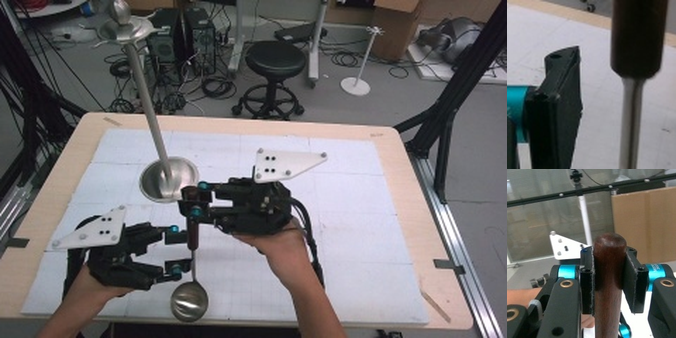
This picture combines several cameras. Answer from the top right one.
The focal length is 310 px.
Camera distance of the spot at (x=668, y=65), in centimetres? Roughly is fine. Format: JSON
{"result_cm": 51}

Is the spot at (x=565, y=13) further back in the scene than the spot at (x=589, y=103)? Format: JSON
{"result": true}

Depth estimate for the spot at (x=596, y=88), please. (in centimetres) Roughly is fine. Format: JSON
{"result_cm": 43}

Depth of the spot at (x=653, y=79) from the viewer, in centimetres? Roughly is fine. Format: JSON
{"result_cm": 47}

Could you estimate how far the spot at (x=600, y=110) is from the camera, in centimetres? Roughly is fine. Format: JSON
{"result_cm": 39}

